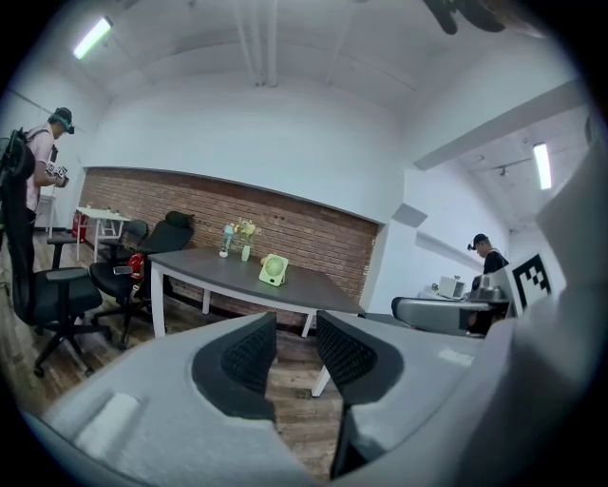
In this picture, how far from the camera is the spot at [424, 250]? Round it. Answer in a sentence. The spot at [424, 250] is at a depth of 1.48 metres.
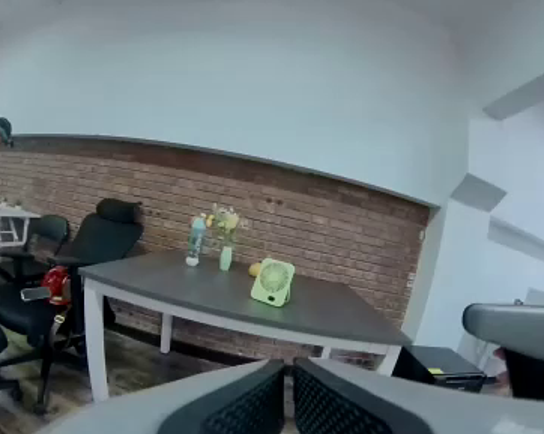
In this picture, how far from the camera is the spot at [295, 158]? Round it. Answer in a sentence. The spot at [295, 158] is at a depth of 1.38 metres.
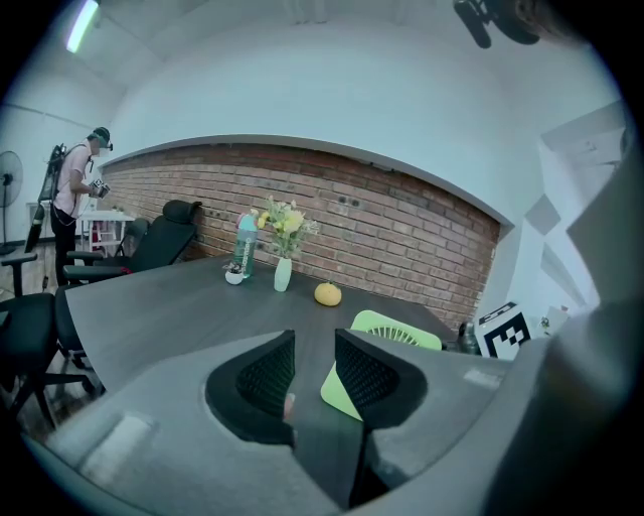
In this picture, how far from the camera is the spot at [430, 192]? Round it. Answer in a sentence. The spot at [430, 192] is at a depth of 0.73 metres.
